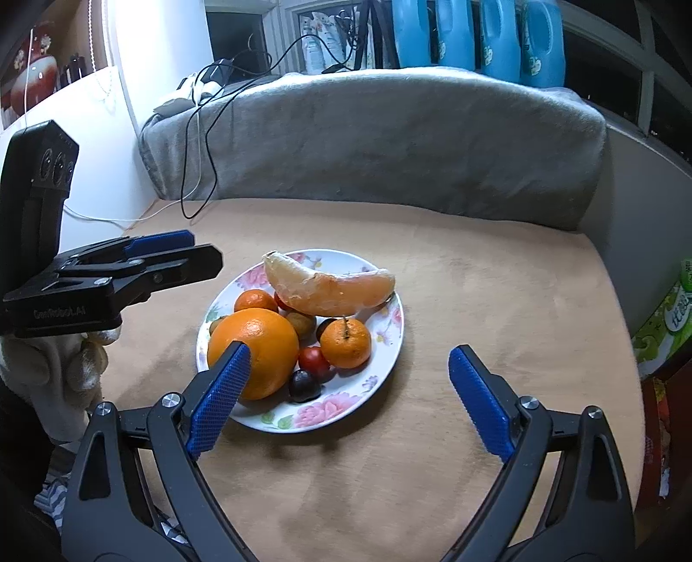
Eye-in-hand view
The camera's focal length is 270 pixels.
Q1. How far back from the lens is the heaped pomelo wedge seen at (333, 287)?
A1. 20.7 centimetres.

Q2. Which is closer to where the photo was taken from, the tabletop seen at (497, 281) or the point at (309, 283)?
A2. The point at (309, 283).

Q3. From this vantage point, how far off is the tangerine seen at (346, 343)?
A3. 17.5 centimetres.

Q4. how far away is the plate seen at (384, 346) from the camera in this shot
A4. 18.8 centimetres.

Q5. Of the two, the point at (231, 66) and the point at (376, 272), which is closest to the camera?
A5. The point at (376, 272).

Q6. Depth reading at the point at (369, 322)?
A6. 21.9 centimetres.

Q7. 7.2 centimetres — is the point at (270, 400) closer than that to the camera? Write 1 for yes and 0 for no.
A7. 0

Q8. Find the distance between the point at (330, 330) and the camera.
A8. 18.4 centimetres.

